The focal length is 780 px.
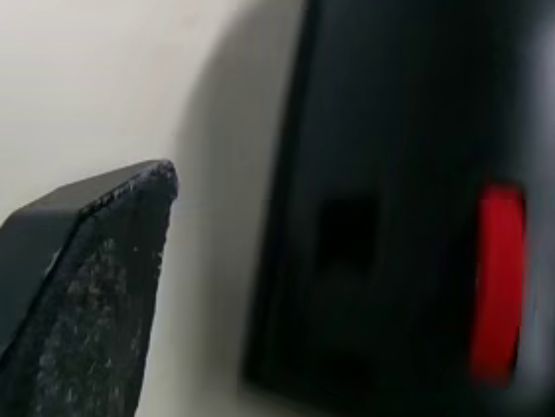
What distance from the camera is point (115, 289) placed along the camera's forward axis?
0.083 metres

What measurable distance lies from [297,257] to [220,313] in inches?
0.73

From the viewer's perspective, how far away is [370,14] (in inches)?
4.62

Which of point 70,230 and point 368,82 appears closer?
point 70,230

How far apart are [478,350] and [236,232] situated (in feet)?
0.152

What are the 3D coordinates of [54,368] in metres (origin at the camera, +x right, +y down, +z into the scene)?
(-0.018, 0.013, 0.069)

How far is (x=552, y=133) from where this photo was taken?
10.3 cm

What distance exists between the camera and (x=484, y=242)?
95 mm

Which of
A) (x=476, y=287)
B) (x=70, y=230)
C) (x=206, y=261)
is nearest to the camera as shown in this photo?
(x=70, y=230)

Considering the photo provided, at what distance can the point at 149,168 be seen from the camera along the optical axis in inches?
3.88

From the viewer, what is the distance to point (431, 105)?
0.106 m

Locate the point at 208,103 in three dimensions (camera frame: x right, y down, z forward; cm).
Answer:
(-1.2, -1.9, 13.7)

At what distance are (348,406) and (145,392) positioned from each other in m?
0.030

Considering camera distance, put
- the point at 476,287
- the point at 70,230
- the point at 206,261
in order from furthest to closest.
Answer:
the point at 206,261
the point at 476,287
the point at 70,230

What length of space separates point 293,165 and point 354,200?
0.042 ft

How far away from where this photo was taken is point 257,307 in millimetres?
109

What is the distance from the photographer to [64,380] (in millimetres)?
71

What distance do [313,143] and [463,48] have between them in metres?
0.026

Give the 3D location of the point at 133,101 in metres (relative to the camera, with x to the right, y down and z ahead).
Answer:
(-0.025, -0.019, 0.138)

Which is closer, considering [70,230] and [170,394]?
[70,230]

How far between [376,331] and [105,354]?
0.033 m

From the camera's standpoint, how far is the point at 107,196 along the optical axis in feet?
0.274
